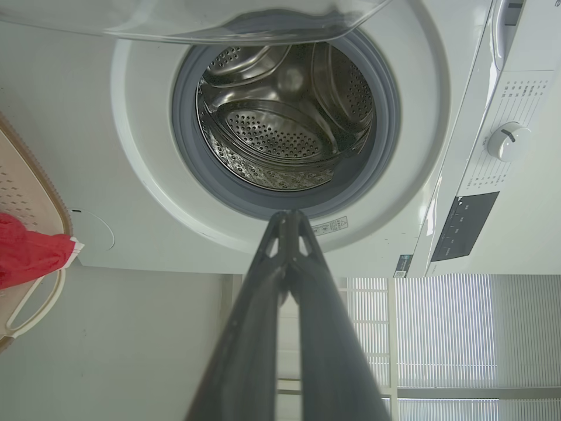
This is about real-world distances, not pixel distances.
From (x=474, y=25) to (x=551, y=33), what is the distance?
4.12 inches

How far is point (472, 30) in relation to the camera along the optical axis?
0.330 metres

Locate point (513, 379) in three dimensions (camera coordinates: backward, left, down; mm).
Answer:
(-2185, -1884, 1370)

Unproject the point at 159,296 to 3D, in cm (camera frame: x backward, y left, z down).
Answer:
(-104.7, 43.0, 30.4)

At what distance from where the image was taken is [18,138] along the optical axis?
375 mm

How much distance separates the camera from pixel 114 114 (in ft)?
1.413

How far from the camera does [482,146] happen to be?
1.365 feet

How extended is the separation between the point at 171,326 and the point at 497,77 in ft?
4.007

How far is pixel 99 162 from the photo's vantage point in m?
0.483

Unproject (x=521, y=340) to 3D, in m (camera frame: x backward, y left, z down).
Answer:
(-1.992, -1.772, 0.958)

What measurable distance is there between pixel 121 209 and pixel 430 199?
548 mm

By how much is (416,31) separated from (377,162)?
0.185 m

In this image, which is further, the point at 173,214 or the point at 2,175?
the point at 173,214

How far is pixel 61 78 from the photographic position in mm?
406

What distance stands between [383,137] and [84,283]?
739 millimetres

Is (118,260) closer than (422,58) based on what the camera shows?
No

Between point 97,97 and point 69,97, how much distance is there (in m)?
0.046

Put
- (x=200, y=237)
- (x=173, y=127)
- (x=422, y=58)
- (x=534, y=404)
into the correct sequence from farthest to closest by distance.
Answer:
1. (x=534, y=404)
2. (x=200, y=237)
3. (x=173, y=127)
4. (x=422, y=58)

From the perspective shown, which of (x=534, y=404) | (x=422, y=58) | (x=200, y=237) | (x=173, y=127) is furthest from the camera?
(x=534, y=404)

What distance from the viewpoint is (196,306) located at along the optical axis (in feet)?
4.475

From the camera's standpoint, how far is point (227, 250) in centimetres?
57.1

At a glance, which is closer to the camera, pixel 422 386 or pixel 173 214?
pixel 173 214

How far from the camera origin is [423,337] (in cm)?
236.3
